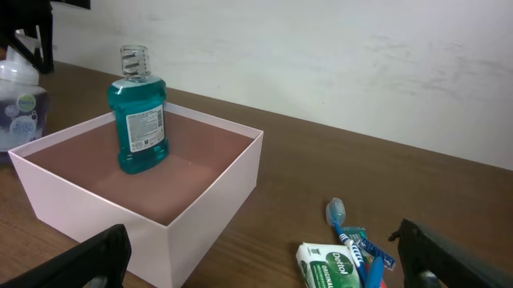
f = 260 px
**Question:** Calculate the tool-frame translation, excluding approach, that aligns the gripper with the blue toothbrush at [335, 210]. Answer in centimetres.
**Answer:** Move 10.2 cm right and 14.4 cm down.

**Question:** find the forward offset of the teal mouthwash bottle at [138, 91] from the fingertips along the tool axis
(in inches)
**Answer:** 9.8 in along the approach axis.

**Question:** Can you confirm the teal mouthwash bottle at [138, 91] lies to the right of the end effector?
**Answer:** no

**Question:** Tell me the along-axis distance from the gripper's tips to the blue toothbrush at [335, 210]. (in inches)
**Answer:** Approx. 7.6 in.

